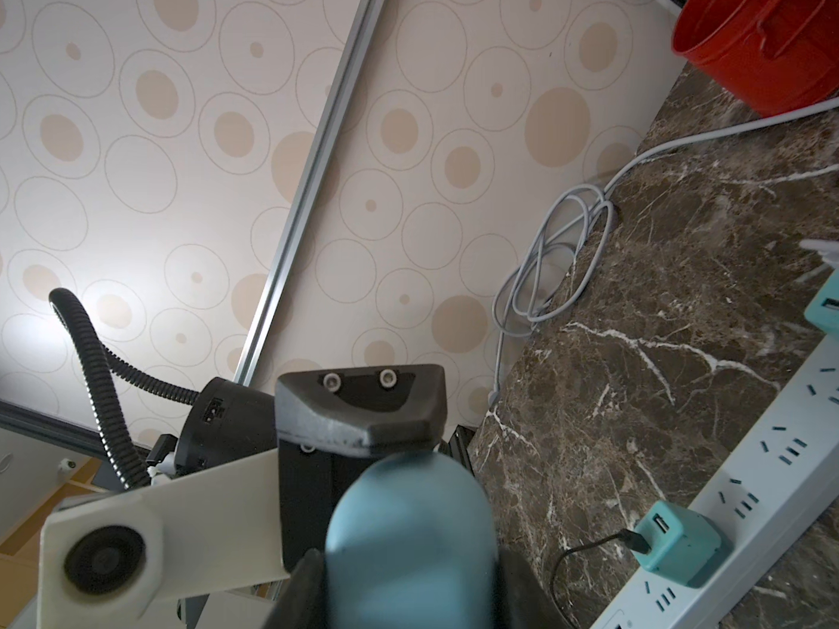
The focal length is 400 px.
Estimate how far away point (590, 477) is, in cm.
43.5
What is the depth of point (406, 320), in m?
0.728
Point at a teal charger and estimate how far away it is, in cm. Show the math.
Pixel: (691, 547)
Endpoints: (654, 573), (703, 516)
Apparent span = sqrt((703 - 654)^2 + (573 - 516)^2) = 75 px
Physical span: about 4.7 cm
Distance from the camera = focal length * physical span / apparent span = 400 * 4.7 / 75 = 25.1 cm
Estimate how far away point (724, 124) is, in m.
0.438
